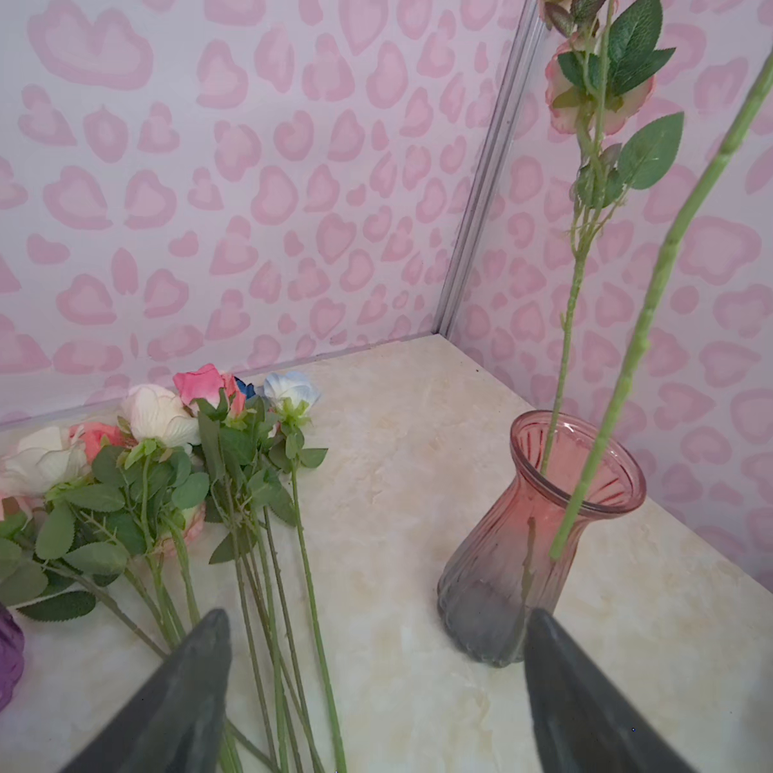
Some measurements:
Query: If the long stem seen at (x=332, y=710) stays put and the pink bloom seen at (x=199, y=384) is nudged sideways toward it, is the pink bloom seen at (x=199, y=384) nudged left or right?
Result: Right.
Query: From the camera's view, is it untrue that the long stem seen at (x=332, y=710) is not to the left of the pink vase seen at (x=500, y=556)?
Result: Yes.
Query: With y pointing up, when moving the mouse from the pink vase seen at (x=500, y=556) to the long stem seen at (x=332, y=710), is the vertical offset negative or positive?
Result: Negative.
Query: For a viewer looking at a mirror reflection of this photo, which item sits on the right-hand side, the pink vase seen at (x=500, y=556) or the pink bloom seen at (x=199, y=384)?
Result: The pink bloom.
